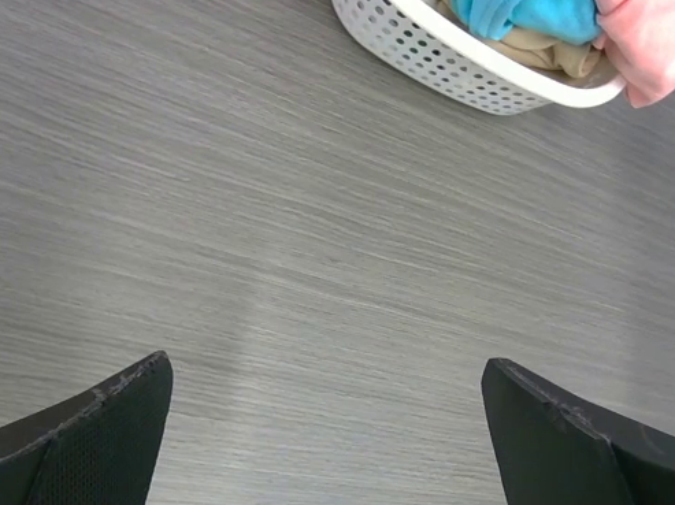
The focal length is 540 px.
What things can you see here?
A white perforated basket, blue, beige and pink cloths, a grey surface, two dark gripper fingers
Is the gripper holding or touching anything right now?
No, nothing
Does the extended centerline of the gripper come within 2 inches of the basket located at (452, 54)?
no
What advance is still needed to bring the fingertips level with the basket located at (452, 54), in inches?
10.0 inches
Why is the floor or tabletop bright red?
It isn't red; the surface is grey with a streaky, wood-like grain.
